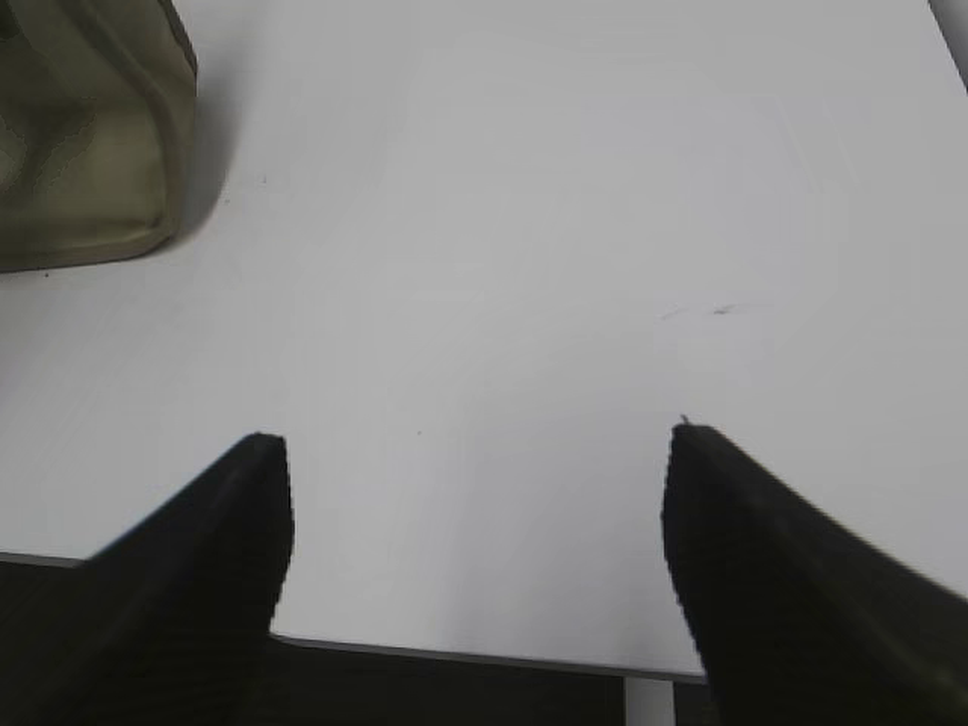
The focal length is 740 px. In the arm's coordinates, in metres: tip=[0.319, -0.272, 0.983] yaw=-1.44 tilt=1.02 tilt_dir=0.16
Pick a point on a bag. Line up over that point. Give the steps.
Bag: at (83, 136)
Going straight down, the gripper lands at: (494, 669)
Offset right in the picture ~ -0.187 m
Offset up in the picture ~ 0.231 m
Picture right, in the arm's axes = (cos(yaw), sin(yaw)) = (cos(-1.44), sin(-1.44)) = (0.130, -0.991)
Picture up, in the arm's axes = (-sin(yaw), cos(yaw)) = (0.991, 0.130)
Move = offset right * picture right + offset up * picture up = -0.187 * (0.130, -0.991) + 0.231 * (0.991, 0.130) = (0.205, 0.215) m
New position = tip + move = (0.319, -0.272) + (0.205, 0.215) = (0.524, -0.057) m
Length of the move = sqrt(0.205**2 + 0.215**2) = 0.297 m
Lined up before moving (within 0.02 m)? 0.297 >= 0.02, so no
